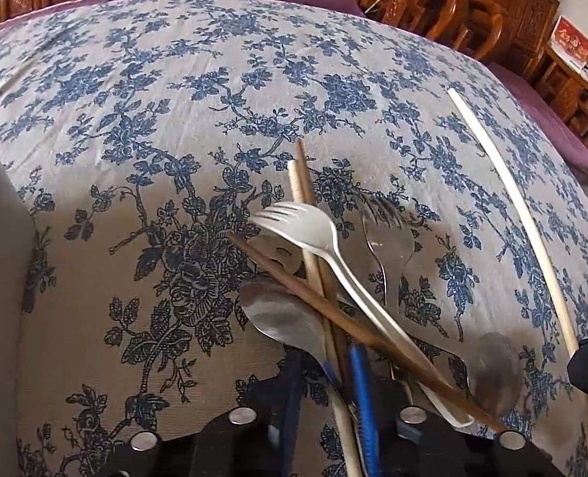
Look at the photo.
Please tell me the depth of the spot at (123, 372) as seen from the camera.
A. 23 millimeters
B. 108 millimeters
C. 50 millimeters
B
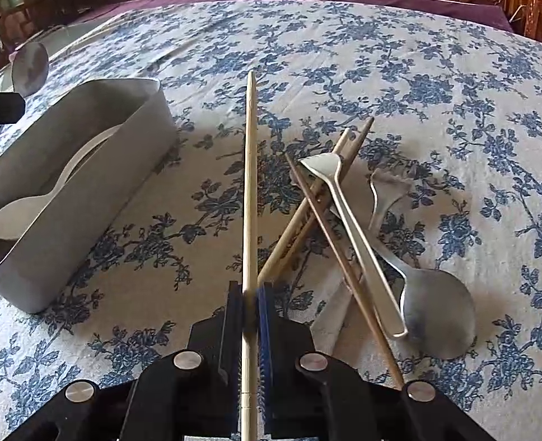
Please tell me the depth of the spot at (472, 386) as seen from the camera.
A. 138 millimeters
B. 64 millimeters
A
